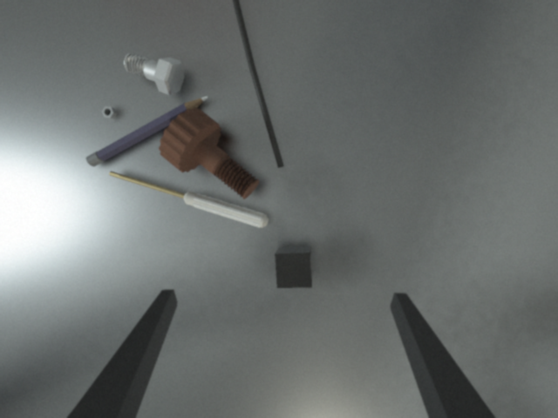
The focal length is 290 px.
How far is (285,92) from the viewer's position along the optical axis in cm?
24.0

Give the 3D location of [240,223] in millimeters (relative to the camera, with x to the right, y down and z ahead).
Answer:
(-34, 13, 251)

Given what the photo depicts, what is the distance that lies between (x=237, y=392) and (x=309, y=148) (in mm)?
226

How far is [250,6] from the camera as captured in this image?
0.239 m

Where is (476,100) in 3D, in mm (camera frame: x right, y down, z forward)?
(152, -84, 223)

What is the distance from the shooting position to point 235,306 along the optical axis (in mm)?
256

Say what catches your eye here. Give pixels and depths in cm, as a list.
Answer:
- nut (106, 111): 25.8 cm
- bolt (157, 71): 22.7 cm
- screwdriver (207, 203): 24.1 cm
- pencil (140, 133): 24.7 cm
- cube (293, 267): 22.1 cm

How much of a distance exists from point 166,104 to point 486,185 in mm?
273

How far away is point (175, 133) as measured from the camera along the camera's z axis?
205mm

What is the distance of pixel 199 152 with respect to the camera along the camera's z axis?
0.714 feet

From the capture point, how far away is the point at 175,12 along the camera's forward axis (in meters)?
0.247

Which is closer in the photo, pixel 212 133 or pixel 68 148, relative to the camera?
pixel 212 133

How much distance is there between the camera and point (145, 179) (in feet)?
0.852

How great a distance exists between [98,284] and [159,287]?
0.060 meters

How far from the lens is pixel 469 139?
0.225 m

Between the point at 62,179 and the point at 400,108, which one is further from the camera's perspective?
the point at 62,179

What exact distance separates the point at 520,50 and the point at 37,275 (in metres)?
0.457
